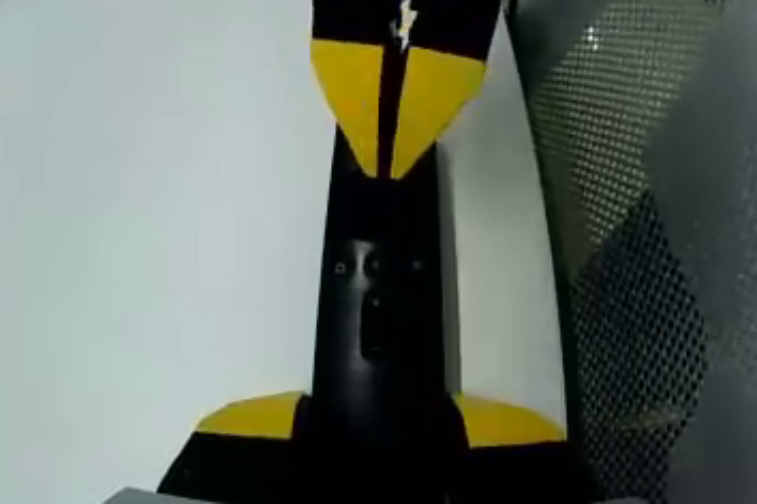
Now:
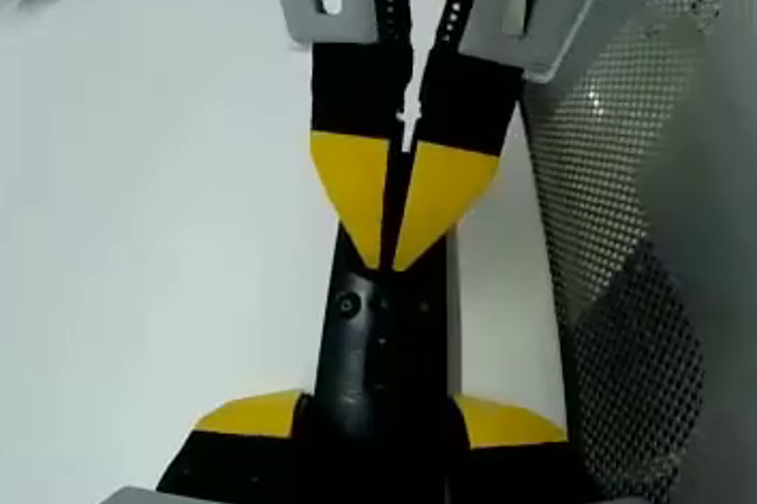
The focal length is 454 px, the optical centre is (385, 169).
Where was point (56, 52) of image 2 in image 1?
[32, 28]
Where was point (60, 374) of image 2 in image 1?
[61, 376]
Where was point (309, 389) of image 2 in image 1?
[308, 388]
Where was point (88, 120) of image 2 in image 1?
[67, 100]
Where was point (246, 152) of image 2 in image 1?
[229, 124]
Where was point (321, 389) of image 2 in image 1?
[318, 381]
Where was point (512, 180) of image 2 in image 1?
[510, 143]
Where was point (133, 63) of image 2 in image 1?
[109, 33]
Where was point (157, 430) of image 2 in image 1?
[160, 427]
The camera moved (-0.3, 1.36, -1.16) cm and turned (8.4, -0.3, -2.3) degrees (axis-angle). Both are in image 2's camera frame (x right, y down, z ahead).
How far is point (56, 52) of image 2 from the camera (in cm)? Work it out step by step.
Same point in image 1: (32, 28)
Lens distortion: too large to triangulate
Estimated depth ≈ 28.8 cm
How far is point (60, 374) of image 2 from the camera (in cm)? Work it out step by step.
Same point in image 1: (61, 376)
Lens distortion: too large to triangulate
Estimated depth ≈ 12.8 cm
